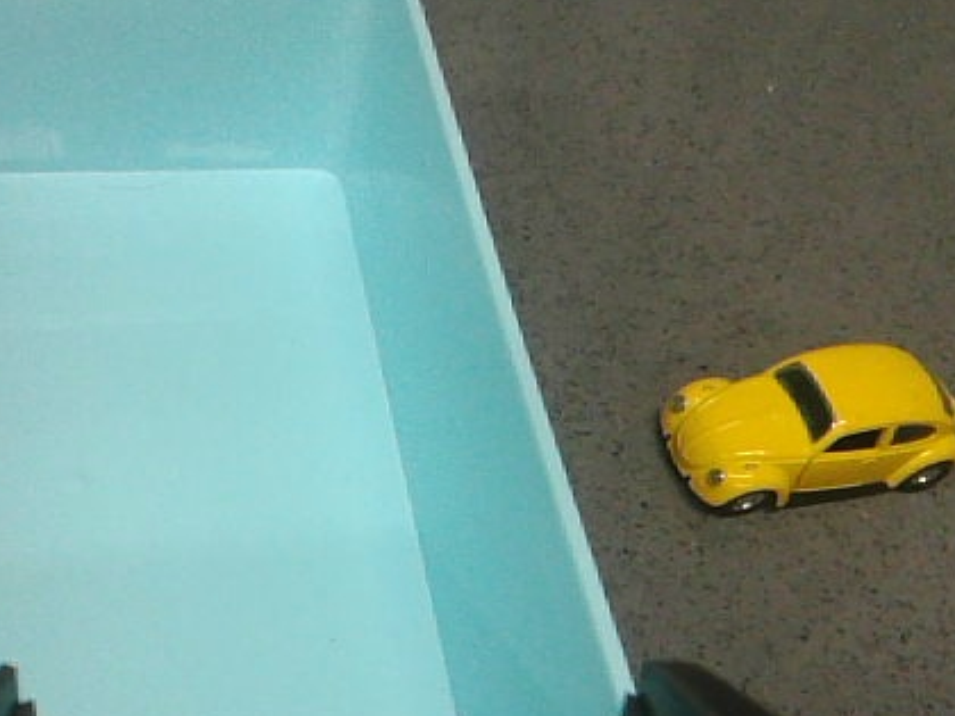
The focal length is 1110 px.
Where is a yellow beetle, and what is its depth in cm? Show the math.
Location: (844, 414)
Edges: (804, 354), (822, 489)
Size in pixels = sqrt((822 - 804)^2 + (489 - 354)^2) = 136 px
Actual size ≈ 4.5 cm
Distance from the camera = focal length * actual size / size in pixels = 1110 * 4.5 / 136 = 36.7 cm
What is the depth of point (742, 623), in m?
0.354
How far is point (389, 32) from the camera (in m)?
0.362
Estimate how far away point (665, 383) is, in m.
0.409
